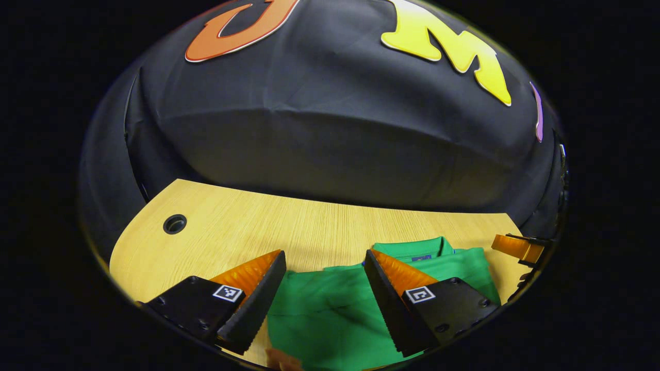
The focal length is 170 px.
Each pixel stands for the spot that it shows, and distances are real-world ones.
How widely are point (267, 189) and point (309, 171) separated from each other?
97mm

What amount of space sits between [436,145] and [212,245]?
0.389 meters

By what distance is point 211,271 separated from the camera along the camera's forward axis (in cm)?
14.2

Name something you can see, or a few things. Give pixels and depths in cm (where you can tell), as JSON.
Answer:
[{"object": "wooden table", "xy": [247, 226], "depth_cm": 22.3}, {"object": "green shirt", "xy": [330, 314]}]

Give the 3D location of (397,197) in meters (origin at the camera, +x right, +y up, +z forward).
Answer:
(0.132, -0.020, 0.297)

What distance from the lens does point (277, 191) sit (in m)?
0.307

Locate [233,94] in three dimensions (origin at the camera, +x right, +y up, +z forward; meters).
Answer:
(-0.154, 0.173, 0.191)

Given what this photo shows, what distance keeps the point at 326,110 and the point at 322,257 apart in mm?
229

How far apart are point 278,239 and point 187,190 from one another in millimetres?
255

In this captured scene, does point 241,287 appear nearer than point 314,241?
Yes

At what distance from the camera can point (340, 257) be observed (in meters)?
0.201

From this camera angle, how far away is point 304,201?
0.296 m

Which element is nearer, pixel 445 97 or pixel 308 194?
pixel 445 97

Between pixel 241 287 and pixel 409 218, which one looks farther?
pixel 409 218

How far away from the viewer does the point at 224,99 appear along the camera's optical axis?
195mm

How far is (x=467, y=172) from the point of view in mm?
250

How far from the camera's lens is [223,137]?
23.7 centimetres

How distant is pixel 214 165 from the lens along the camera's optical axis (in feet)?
0.900
